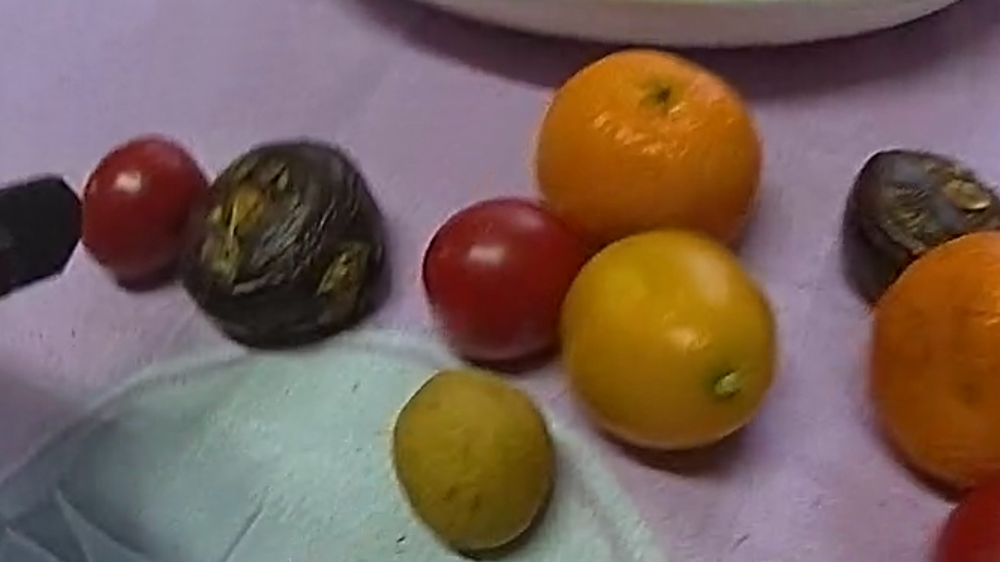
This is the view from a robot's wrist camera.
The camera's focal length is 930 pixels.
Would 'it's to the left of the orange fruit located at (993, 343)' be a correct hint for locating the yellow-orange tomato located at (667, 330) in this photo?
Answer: yes
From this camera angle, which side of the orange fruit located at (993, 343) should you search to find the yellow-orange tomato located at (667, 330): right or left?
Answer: left
